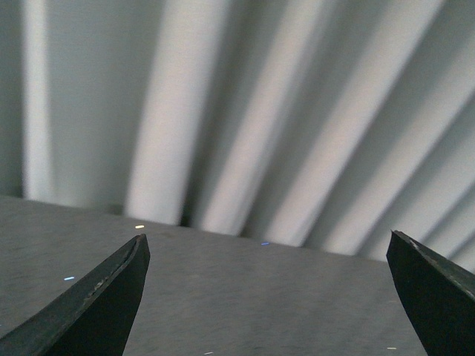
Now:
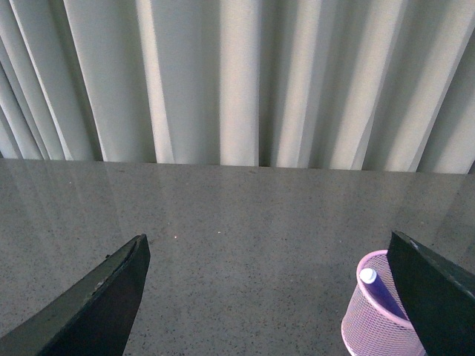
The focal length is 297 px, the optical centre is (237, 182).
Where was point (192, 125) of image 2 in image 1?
[91, 157]
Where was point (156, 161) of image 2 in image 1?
[25, 196]
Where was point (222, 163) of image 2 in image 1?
[126, 214]
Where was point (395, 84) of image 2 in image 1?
[354, 159]
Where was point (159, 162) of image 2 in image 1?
[29, 197]
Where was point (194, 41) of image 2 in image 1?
[115, 40]
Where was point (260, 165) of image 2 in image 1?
[180, 224]
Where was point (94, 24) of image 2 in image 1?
out of view
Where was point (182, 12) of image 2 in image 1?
out of view
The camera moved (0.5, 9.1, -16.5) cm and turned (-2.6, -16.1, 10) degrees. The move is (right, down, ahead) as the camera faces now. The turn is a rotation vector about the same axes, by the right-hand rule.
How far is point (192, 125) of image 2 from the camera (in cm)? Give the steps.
In image 1: (91, 157)
Lens distortion: small
Without the rotation = (91, 157) rotated by (2.6, 16.1, -10) degrees = (181, 163)
Parallax in y = 163 - 125 = 38 px
Pixels from centre = 163 - 182 = -19 px
Depth = (focal length · move down - pixels from centre · move ahead) / parallax = (297 · 9.1 - (-19) · (-16.5)) / 38 = (2702.7 - 313.5) / 38 = 2389.2 / 38 = 62.9 cm
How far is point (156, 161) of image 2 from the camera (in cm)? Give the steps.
In image 1: (25, 196)
Lens distortion: small
Without the rotation = (25, 196) rotated by (2.6, 16.1, -10) degrees = (136, 206)
Parallax in y = 206 - 161 = 45 px
Pixels from centre = 206 - 182 = 24 px
Depth = (focal length · move down - pixels from centre · move ahead) / parallax = (297 · 9.1 - 24 · (-16.5)) / 45 = (2702.7 - (-396)) / 45 = 3098.7 / 45 = 68.9 cm
